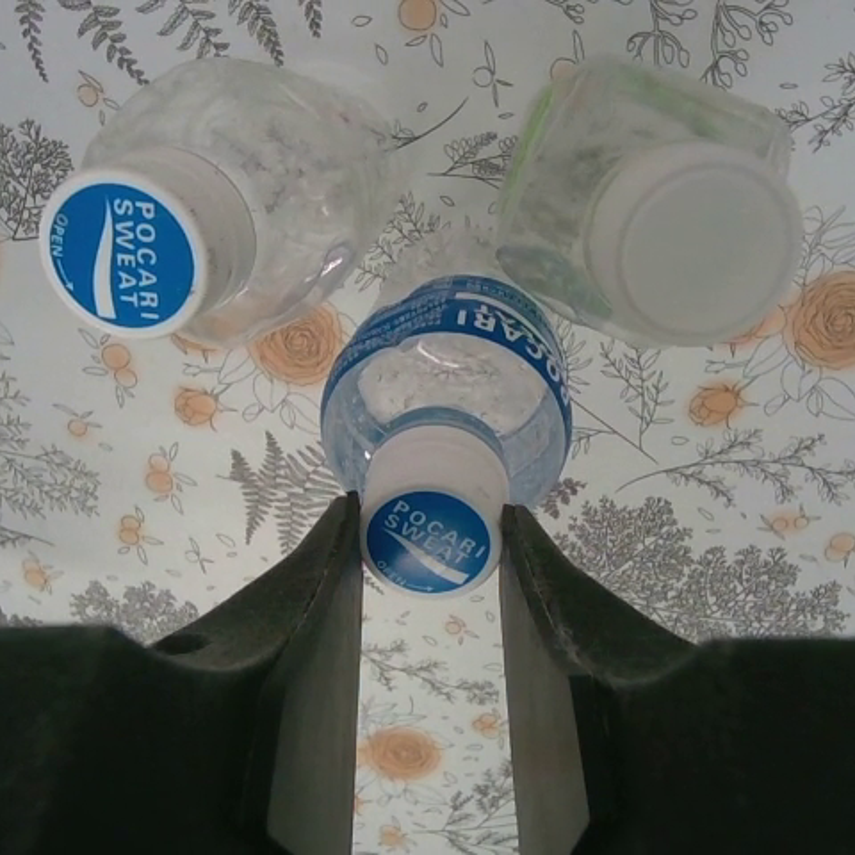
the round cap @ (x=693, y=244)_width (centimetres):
3.6
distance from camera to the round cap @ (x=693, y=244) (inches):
4.7
